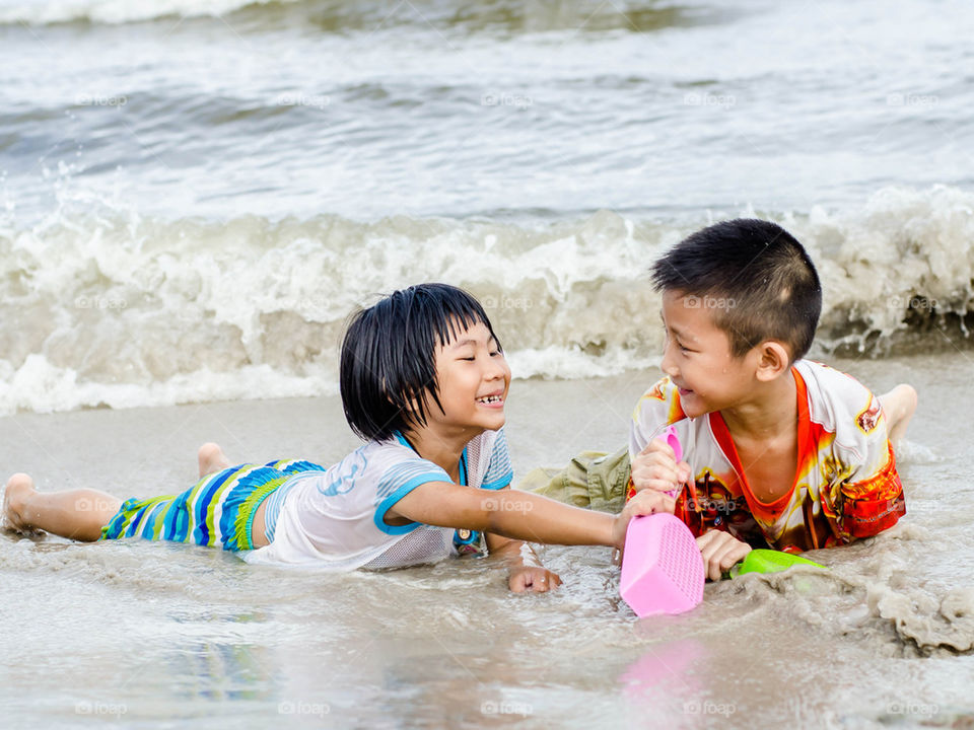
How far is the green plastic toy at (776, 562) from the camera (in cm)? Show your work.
Edge pixels: (730, 576), (824, 566)
True span ~ 24.1 cm
Span in the image = sqrt((824 - 730)**2 + (576 - 566)**2) = 95 px
Focal length ~ 1040 px
Distance from the camera = focal length * true span / span in the image = 1040 * 24.1 / 95 = 263.8 cm
